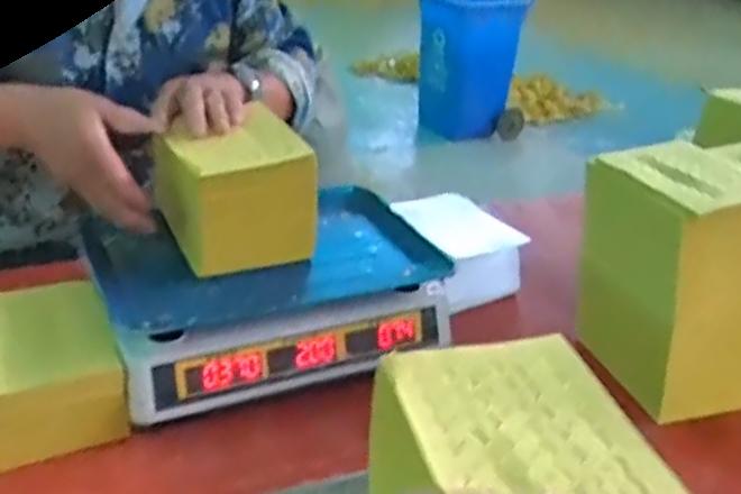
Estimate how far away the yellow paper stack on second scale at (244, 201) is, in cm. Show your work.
Edge pixels: (249, 103), (247, 270)
True size ≈ 16.7 cm
Size in pixels = √((249 - 247)² + (270 - 103)²) = 167 px
Focal length ≈ 780 px
Distance from the camera = focal length × true size / size in pixels = 780 × 16.7 / 167 = 78.0 cm
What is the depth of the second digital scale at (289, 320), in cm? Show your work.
Edge pixels: (116, 343), (450, 259)
True size ≈ 36.1 cm
Size in pixels = √((450 - 116)² + (343 - 259)²) = 344 px
Distance from the camera = focal length × true size / size in pixels = 780 × 36.1 / 344 = 81.9 cm
